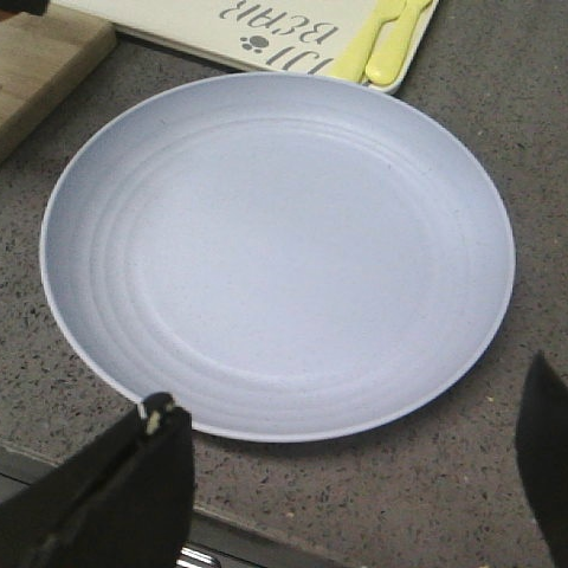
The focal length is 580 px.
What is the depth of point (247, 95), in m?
0.350
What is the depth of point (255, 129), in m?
0.353
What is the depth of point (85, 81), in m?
0.376
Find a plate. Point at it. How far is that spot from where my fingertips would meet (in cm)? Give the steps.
Where the fingertips would meet: at (354, 430), depth ≈ 11.7 cm
Plate: at (278, 249), depth ≈ 31.3 cm
Forward = object depth − fingertip depth = 31.3 − 11.7 = 19.6 cm
Right of the fingertips ≈ -3.6 cm
Down from the fingertips ≈ -4.3 cm
Distance = √(forward² + right² + down²) = √(19.6² + (-3.6)² + (-4.3)²) = 20.4 cm
